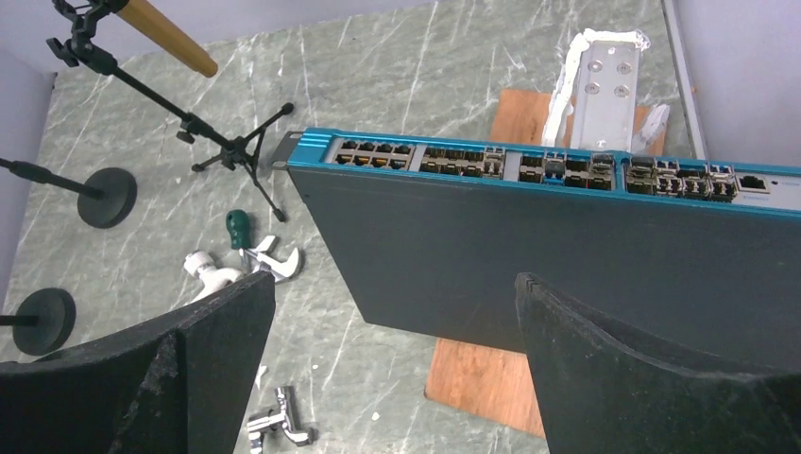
Operator: To slide the white bracket at pixel 605,90 toward the centre of the photo, which side of it should you push on, left or right?
Robot: right
Operator: For someone standing in front of the camera and facing it, is the network switch at pixel 567,246 to their left or right?
Robot: left
